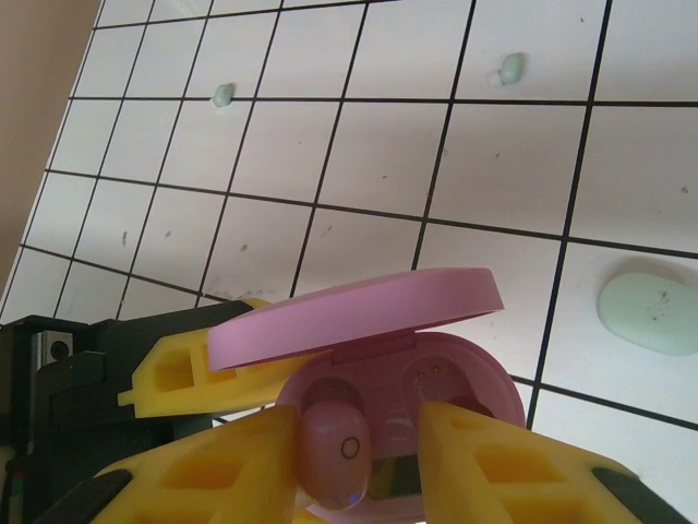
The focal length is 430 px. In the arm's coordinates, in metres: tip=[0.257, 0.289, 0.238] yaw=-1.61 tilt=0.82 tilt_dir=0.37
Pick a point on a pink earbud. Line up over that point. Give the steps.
Pink earbud: at (340, 448)
Where the gripper would land: (358, 425)
Gap right in the image ≈ 0.000 m
Gap up in the image ≈ -0.003 m
Image right, in the arm's axes = (cos(yaw), sin(yaw)) = (cos(-1.61), sin(-1.61)) = (-0.039, -0.999)
Image up, in the arm's axes = (-sin(yaw), cos(yaw)) = (0.999, -0.039)
Move = gap right · image right + gap up · image up = 0.000 · (-0.039, -0.999) + (-0.003) · (0.999, -0.039) = (-0.003, 0.000) m
Goal = tip + move = (0.257, 0.289) + (-0.003, 0.000) = (0.254, 0.289) m
Distance to move = √((-0.003)² + 0.000²) = 0.003 m
Lined up before the move (within 0.02 m)? 0.003 < 0.02, so yes
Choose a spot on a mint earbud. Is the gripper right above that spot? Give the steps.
Mint earbud: at (224, 95)
Where the gripper would land: (358, 425)
Gap right in the image ≈ -0.227 m
Gap up in the image ≈ 0.294 m
Image right, in the arm's axes = (cos(yaw), sin(yaw)) = (cos(-1.61), sin(-1.61)) = (-0.039, -0.999)
Image up, in the arm's axes = (-sin(yaw), cos(yaw)) = (0.999, -0.039)
Move = gap right · image right + gap up · image up = -0.227 · (-0.039, -0.999) + 0.294 · (0.999, -0.039) = (0.303, 0.215) m
Goal = tip + move = (0.257, 0.289) + (0.303, 0.215) = (0.560, 0.504) m
Distance to move = √(0.303² + 0.215²) = 0.372 m
Lined up (within 0.02 m)? 0.372 ≥ 0.02, so no
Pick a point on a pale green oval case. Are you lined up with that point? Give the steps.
Pale green oval case: at (654, 311)
Where the gripper would land: (358, 425)
Gap right in the image ≈ 0.099 m
Gap up in the image ≈ 0.045 m
Image right, in the arm's axes = (cos(yaw), sin(yaw)) = (cos(-1.61), sin(-1.61)) = (-0.039, -0.999)
Image up, in the arm's axes = (-sin(yaw), cos(yaw)) = (0.999, -0.039)
Move = gap right · image right + gap up · image up = 0.099 · (-0.039, -0.999) + 0.045 · (0.999, -0.039) = (0.041, -0.101) m
Goal = tip + move = (0.257, 0.289) + (0.041, -0.101) = (0.298, 0.188) m
Distance to move = √(0.041² + (-0.101)²) = 0.109 m
Lined up (within 0.02 m)? 0.109 ≥ 0.02, so no
